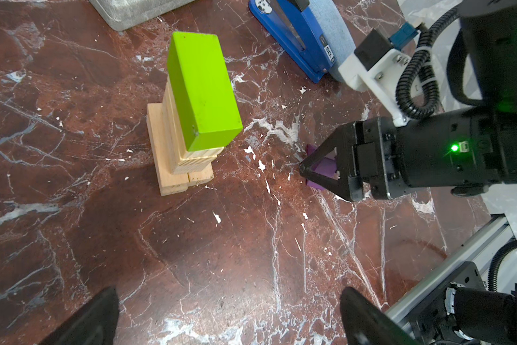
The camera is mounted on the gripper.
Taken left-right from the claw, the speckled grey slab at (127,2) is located 99 mm left.
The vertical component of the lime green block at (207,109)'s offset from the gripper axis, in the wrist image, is 63 mm up.
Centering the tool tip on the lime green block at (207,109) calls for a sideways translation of 12 mm left.
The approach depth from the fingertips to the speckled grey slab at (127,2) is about 204 mm.
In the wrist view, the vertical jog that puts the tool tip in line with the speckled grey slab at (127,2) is 134 mm up.
